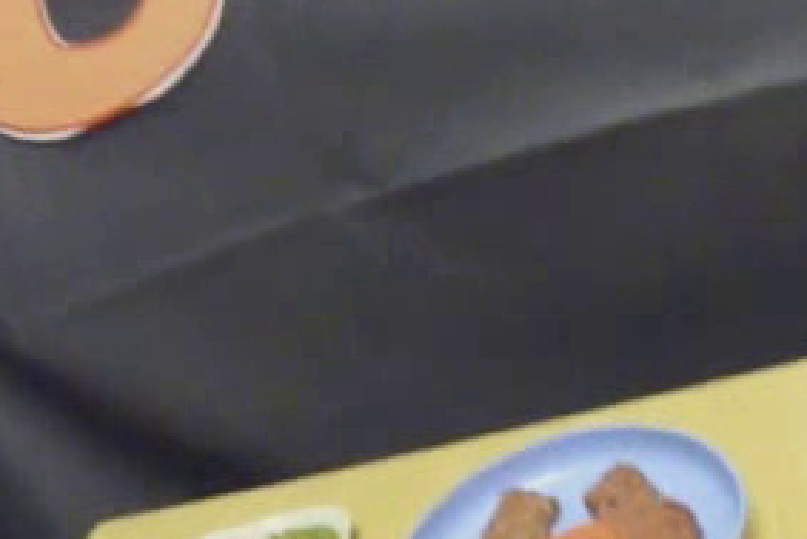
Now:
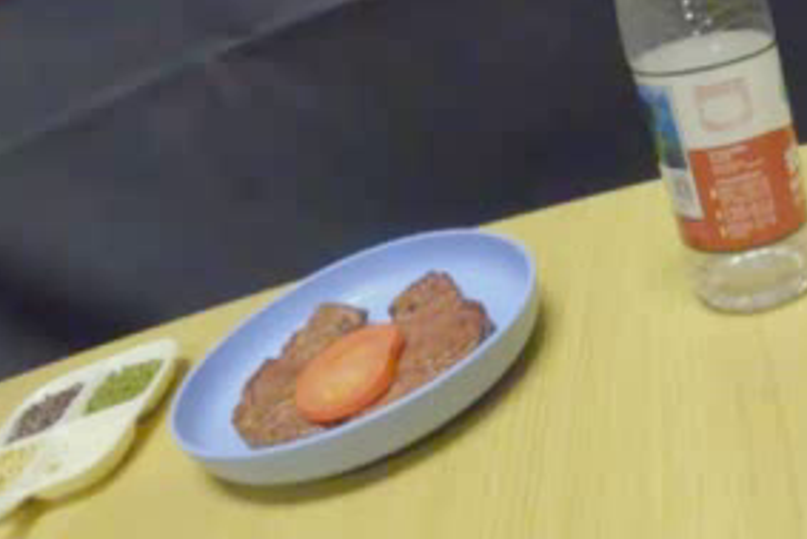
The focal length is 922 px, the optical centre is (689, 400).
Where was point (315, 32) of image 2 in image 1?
[452, 190]
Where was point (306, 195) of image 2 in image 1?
[440, 348]
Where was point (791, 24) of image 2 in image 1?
out of view
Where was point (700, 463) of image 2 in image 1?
out of view
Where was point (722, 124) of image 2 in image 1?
out of view
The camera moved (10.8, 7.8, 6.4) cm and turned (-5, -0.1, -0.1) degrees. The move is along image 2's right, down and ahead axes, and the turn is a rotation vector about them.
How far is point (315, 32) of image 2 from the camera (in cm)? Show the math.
Same point in image 1: (452, 190)
Lens distortion: too large to triangulate
Depth by eye ≈ 63.8 cm
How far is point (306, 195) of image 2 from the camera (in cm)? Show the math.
Same point in image 1: (440, 348)
Lens distortion: too large to triangulate
Depth by eye ≈ 71.3 cm
